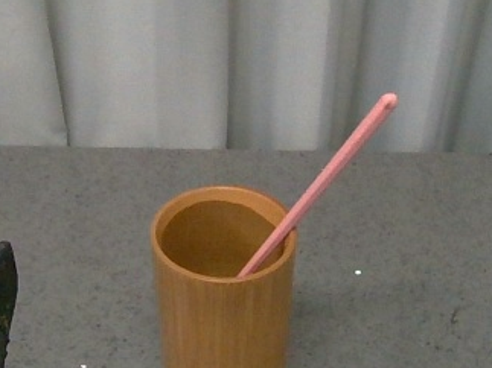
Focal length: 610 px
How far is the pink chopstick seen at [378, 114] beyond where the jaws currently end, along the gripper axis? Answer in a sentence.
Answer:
The fingertips would come level with the pink chopstick seen at [378, 114] after a forward move of 185 mm.
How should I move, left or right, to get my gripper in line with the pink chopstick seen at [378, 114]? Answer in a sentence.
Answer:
The pink chopstick seen at [378, 114] is positioned to the gripper's right.
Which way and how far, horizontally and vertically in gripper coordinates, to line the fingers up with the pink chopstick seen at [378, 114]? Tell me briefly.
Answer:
Move 77 mm to the right and 76 mm down.
